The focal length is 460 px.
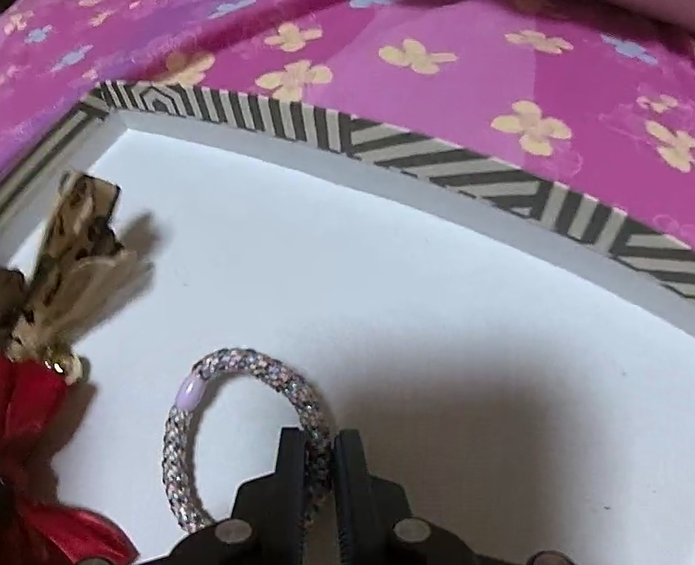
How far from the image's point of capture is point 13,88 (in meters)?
0.32

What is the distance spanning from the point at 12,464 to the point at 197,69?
0.25m

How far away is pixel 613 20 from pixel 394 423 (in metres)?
0.36

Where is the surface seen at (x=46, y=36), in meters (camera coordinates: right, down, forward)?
(-0.321, -0.284, 0.365)

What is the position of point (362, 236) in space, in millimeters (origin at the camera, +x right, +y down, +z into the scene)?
(5, -17, 166)

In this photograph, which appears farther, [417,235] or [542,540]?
[417,235]

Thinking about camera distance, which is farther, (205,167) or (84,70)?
(84,70)

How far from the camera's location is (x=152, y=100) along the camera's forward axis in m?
0.20

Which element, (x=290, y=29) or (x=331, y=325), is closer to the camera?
(x=331, y=325)

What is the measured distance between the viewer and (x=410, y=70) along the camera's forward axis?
0.23 metres

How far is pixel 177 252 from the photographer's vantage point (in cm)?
17.2

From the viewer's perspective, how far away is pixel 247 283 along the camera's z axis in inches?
6.32

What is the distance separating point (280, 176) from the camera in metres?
0.19

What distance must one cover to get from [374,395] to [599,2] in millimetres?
381

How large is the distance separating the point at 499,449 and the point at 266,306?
90mm

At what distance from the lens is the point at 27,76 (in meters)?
0.32

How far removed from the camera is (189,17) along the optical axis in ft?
1.05
